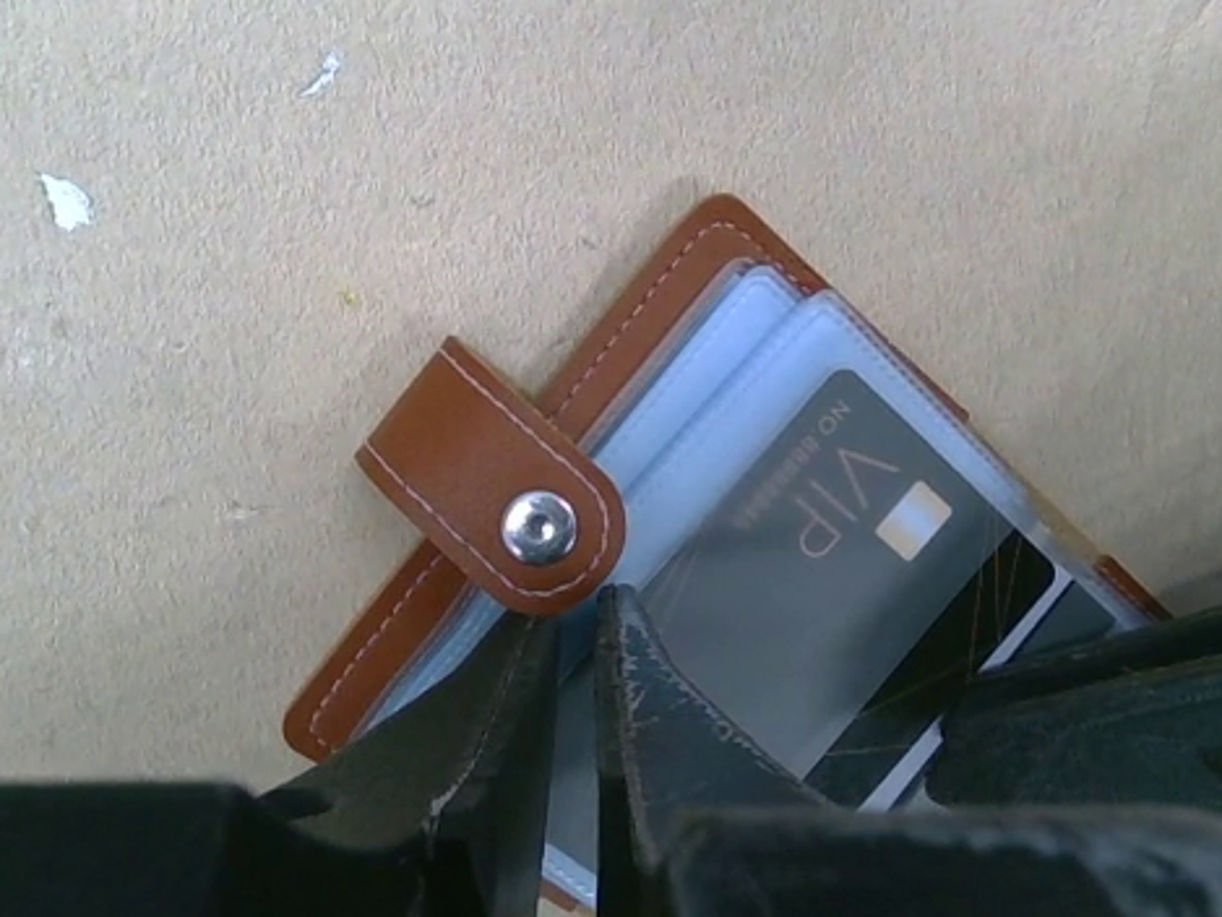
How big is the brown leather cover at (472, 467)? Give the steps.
Actual size ≈ 3.7 cm
Opposite edges: (400, 403), (600, 582)
Size in the image = √((600 - 400)² + (582 - 403)²) = 268 px
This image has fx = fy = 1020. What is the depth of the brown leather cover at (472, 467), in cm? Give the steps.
Distance from the camera = focal length · actual size / size in the image = 1020 · 3.7 / 268 = 14.1 cm
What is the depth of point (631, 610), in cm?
13.0
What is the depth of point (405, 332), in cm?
14.4
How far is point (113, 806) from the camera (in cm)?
3.2
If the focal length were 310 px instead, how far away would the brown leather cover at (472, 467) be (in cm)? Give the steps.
Distance from the camera = focal length · actual size / size in the image = 310 · 3.7 / 268 = 4.3 cm
